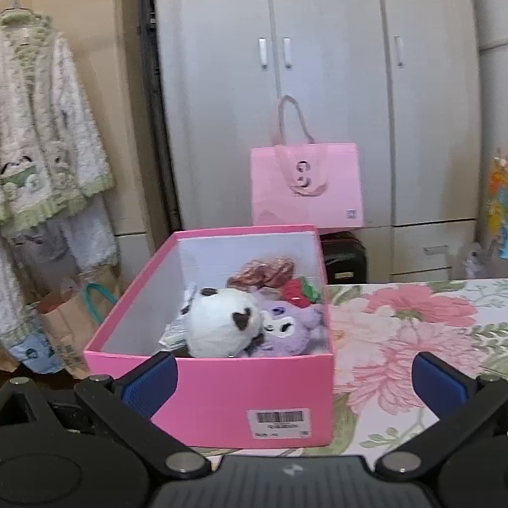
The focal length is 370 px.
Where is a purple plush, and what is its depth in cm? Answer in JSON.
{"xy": [292, 330], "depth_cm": 37.8}
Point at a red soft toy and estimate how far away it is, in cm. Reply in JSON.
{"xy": [299, 293], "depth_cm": 45.4}
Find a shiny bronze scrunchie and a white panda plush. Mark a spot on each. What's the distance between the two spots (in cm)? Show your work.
Shiny bronze scrunchie: at (262, 271), depth ~ 45.2 cm
White panda plush: at (222, 328), depth ~ 33.1 cm
Offset across the image ~ 5.8 cm
Depth offset = 45.2 - 33.1 = 12.1 cm
Straight-line distance = sqrt(offset across the image**2 + depth offset**2) = sqrt(5.8**2 + 12.1**2) = 13.4 cm
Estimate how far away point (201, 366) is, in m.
0.254
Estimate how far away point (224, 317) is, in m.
0.332
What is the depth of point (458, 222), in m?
1.236
